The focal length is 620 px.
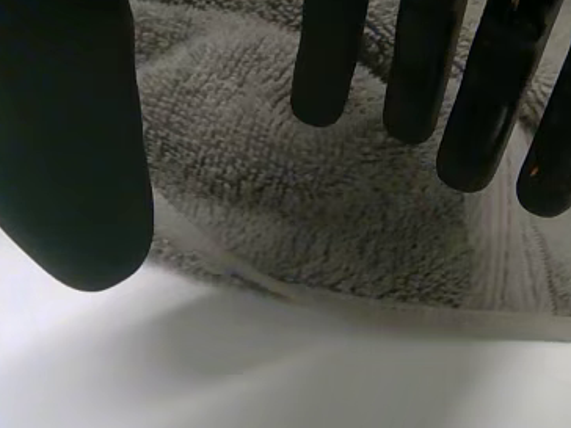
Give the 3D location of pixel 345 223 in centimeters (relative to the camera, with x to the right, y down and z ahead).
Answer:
(2.0, 0.3, 20.2)

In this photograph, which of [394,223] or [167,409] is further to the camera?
[394,223]

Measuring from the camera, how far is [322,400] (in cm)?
15.4

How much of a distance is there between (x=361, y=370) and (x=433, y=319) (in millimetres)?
31

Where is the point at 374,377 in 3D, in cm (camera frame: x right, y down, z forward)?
(2.4, 4.3, 16.1)

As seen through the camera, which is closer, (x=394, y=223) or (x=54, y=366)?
(x=54, y=366)

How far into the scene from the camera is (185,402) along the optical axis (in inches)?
5.85

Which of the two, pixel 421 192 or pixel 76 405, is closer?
pixel 76 405

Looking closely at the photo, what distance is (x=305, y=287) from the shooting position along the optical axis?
182 millimetres

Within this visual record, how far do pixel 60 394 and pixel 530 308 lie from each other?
140 mm

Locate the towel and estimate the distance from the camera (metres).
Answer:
[314,203], 0.204 metres

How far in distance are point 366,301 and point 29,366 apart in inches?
3.50

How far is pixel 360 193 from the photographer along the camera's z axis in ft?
0.68

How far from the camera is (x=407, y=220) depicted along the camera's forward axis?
20.6 cm

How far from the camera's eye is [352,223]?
202 mm

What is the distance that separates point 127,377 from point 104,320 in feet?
0.06

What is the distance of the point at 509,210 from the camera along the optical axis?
21.8 centimetres

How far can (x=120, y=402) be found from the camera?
14.7cm
